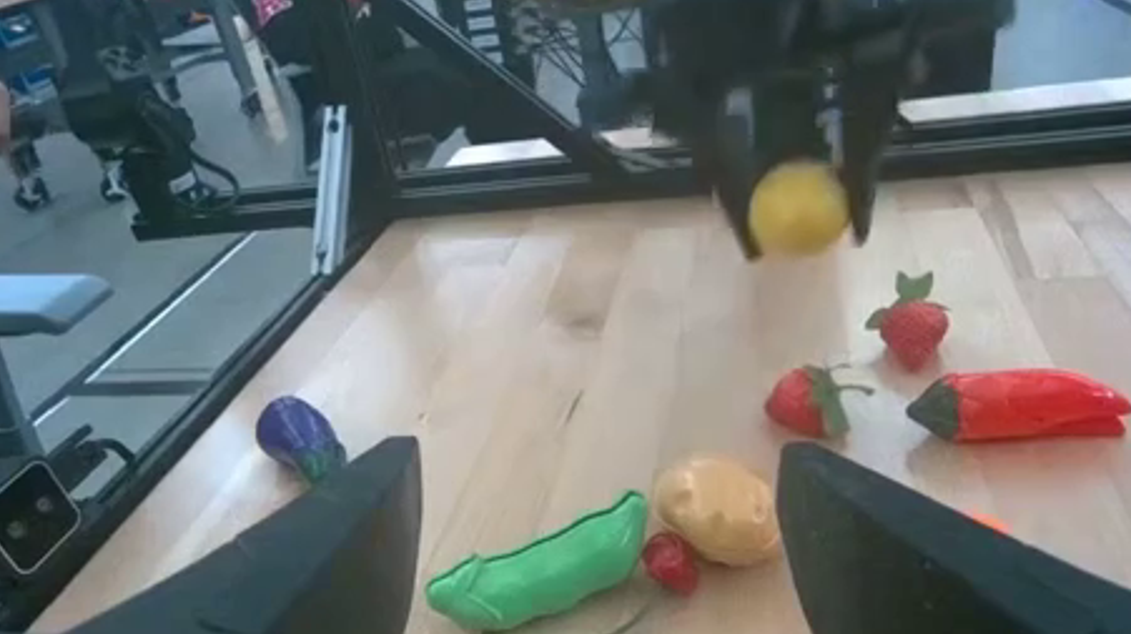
Which vertical rule-of-thirds line is the yellow lemon near (796, 204) nearer to: right or left? Answer: Right
In this frame rotated by 180 degrees, is the pea pod near (507, 587) to the left or right of the yellow lemon near (796, 204)? Answer: Right
If the pea pod near (507, 587) slides right in the image, does the sideways gap between it and the red pepper near (1001, 404) get smaller? Answer: Yes
